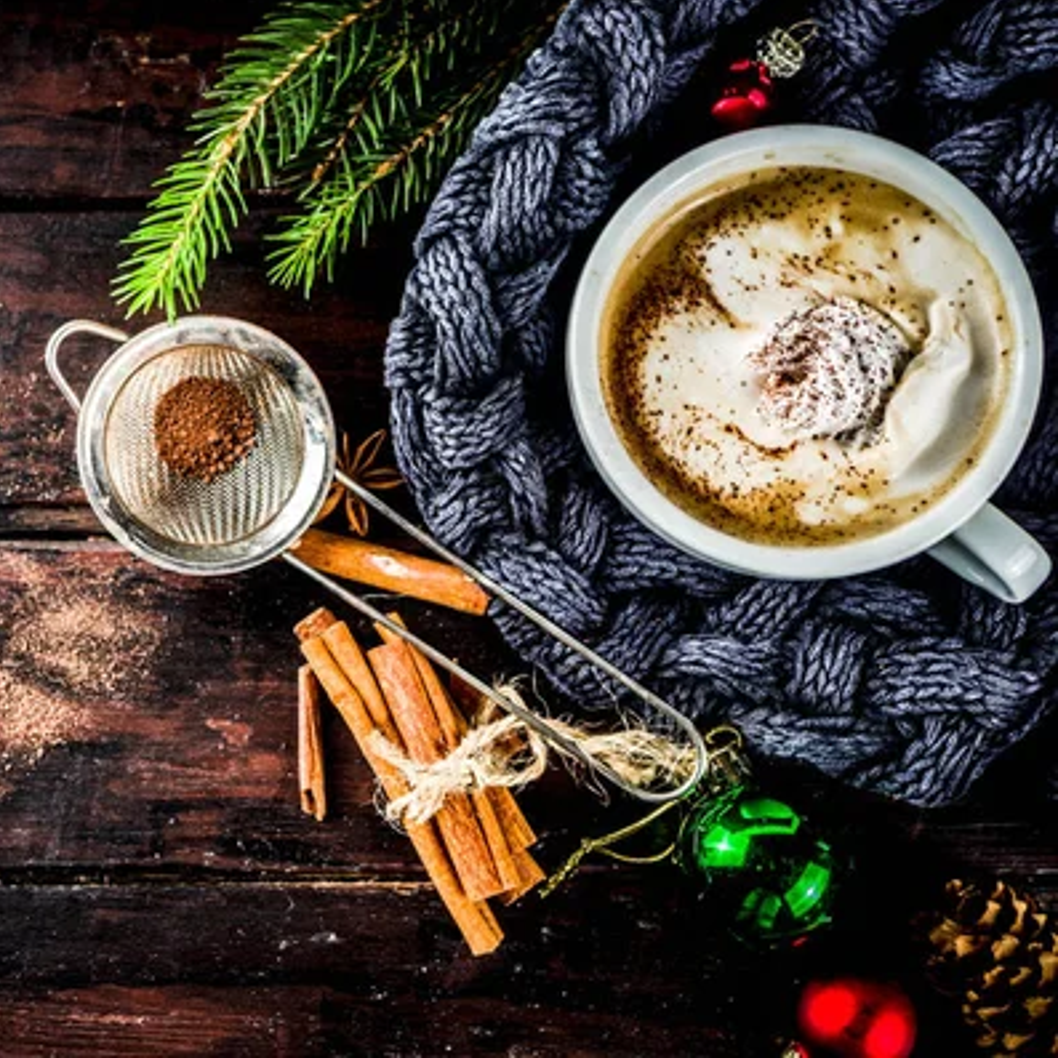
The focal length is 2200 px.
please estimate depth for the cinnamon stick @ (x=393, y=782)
approx. 20.5 inches
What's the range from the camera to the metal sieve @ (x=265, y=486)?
approx. 20.5 inches
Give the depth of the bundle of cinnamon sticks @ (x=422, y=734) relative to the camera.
approx. 20.6 inches
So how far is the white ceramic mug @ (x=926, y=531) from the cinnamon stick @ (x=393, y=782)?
approx. 5.3 inches
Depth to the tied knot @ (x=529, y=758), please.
approx. 20.7 inches
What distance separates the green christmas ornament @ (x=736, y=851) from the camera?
approx. 19.5 inches
